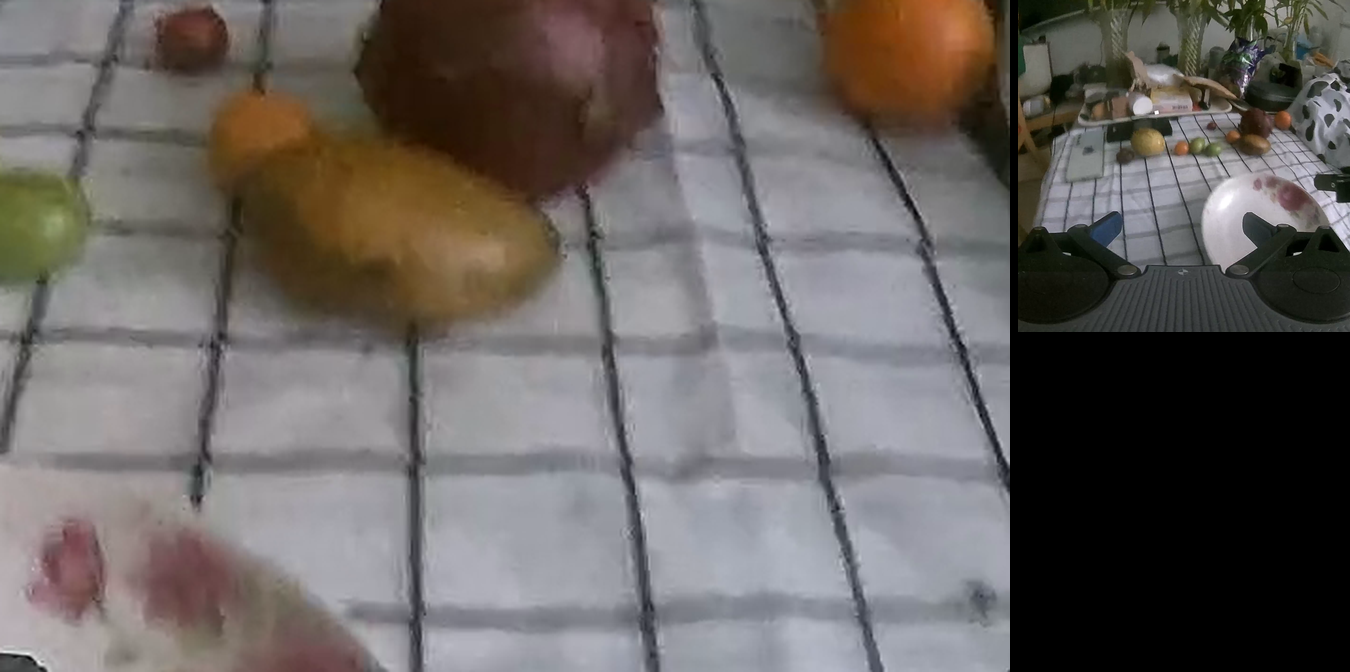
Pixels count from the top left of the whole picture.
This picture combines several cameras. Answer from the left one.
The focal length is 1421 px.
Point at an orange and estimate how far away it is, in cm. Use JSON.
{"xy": [908, 37], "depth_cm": 39.4}
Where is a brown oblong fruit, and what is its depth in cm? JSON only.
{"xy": [400, 232], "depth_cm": 32.0}
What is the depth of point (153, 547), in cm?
25.2
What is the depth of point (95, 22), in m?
0.425
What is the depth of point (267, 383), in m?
0.321
